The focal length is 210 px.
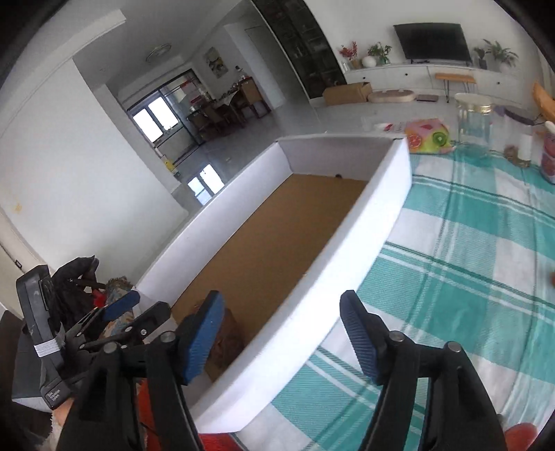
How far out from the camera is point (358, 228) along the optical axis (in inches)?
8.25

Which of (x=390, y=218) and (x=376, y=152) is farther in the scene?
(x=376, y=152)

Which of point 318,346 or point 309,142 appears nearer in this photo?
point 318,346

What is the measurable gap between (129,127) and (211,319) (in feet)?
11.388

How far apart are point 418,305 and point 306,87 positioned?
360.7 cm

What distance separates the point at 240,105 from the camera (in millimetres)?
3643

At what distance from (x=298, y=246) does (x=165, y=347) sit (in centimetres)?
29.3

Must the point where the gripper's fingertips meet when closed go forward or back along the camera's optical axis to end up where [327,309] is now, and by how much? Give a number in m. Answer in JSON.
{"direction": "forward", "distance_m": 0.085}

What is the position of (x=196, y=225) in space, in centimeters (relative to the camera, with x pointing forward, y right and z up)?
(39.4, -16.5, 2.6)

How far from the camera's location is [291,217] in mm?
408

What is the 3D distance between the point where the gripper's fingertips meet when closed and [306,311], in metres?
0.066

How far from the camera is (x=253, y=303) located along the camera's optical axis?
1.026 ft

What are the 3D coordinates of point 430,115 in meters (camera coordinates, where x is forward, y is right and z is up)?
(1.360, 1.382, 1.134)

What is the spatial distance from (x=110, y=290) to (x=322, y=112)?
115.99 inches

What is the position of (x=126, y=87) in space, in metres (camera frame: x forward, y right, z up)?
(2.933, -3.489, 3.418)

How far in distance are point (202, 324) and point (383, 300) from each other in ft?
0.726

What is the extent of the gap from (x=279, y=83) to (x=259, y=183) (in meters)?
4.456

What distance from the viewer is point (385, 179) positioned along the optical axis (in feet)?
0.762

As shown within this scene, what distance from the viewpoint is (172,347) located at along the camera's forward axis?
7.2cm

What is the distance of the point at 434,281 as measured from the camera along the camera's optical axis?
0.212 meters

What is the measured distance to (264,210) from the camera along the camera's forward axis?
46.4cm

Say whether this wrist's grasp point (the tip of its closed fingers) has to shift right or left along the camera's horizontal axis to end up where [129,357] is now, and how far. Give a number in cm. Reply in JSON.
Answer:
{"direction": "left", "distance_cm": 6.9}

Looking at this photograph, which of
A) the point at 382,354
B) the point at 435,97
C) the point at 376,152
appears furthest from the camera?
the point at 435,97

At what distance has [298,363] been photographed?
0.701 ft

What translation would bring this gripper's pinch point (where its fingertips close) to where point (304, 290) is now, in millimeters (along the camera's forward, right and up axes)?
(50, 19, -8)

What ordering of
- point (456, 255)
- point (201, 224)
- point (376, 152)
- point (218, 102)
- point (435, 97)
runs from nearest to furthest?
point (456, 255)
point (376, 152)
point (201, 224)
point (435, 97)
point (218, 102)

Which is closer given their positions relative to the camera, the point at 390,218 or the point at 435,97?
the point at 390,218
